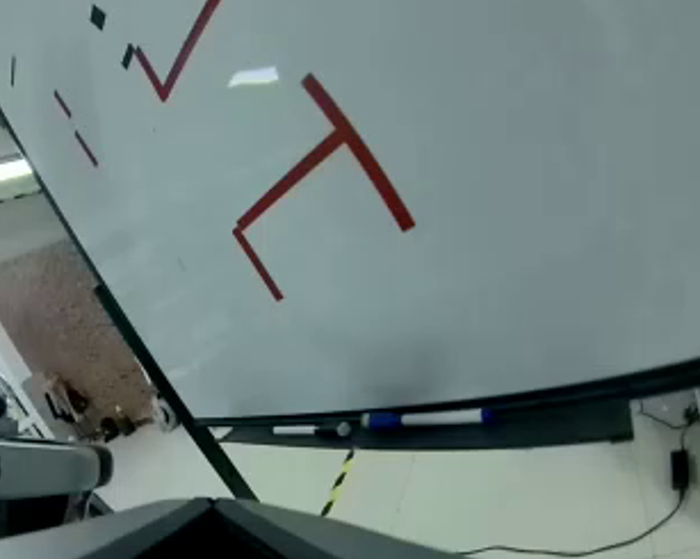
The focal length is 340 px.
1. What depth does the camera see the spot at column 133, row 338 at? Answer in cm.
Approximately 50.9 cm.
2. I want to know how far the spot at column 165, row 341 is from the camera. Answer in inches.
Approximately 18.4 in.
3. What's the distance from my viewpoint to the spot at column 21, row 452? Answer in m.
Approximately 0.106 m.
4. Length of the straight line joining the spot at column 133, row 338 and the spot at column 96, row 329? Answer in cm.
Approximately 368.3 cm.
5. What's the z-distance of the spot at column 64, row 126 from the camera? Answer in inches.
Approximately 14.0 in.
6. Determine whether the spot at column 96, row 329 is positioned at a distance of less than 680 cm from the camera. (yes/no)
Yes.
